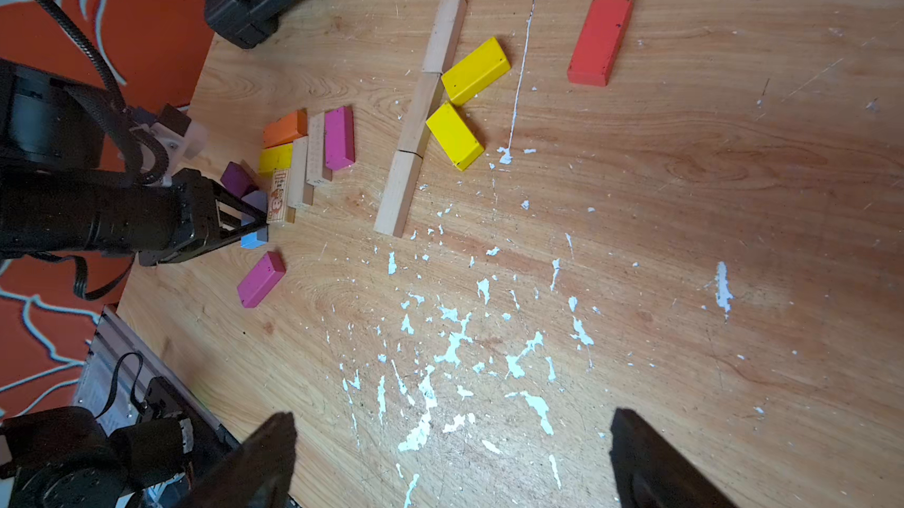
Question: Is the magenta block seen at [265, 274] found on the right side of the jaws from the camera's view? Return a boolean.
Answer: False

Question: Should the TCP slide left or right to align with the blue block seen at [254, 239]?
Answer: Left.

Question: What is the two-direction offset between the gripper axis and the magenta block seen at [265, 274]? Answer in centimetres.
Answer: Left 21.5 centimetres and down 13.4 centimetres.

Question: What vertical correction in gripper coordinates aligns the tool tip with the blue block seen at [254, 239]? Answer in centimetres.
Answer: Down 11.5 centimetres.

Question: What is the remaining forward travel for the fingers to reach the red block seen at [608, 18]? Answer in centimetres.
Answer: 25.3 centimetres.

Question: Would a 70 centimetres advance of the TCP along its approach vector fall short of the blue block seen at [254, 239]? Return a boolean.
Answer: False

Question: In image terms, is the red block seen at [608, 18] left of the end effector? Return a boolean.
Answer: False

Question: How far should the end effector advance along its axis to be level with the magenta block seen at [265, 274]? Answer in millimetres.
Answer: 272 millimetres.

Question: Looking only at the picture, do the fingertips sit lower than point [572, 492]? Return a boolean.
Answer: False.

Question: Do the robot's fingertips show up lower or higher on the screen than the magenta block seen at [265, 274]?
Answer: Lower.

